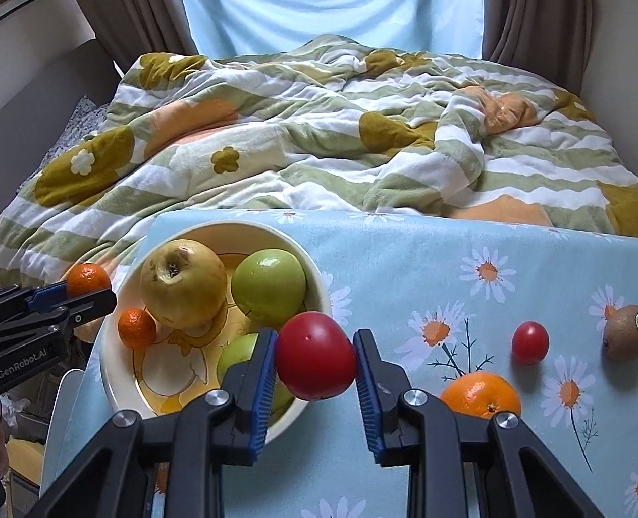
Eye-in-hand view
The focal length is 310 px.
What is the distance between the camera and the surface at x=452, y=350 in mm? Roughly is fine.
212 millimeters

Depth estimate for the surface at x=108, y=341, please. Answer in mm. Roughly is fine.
218 millimeters

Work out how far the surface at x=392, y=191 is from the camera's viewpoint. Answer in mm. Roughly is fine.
475 millimeters

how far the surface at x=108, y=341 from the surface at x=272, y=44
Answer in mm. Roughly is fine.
1429 millimeters

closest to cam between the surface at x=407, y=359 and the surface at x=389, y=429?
The surface at x=389, y=429

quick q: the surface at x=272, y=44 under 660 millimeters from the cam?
Nope

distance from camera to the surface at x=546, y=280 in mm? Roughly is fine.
228 millimeters

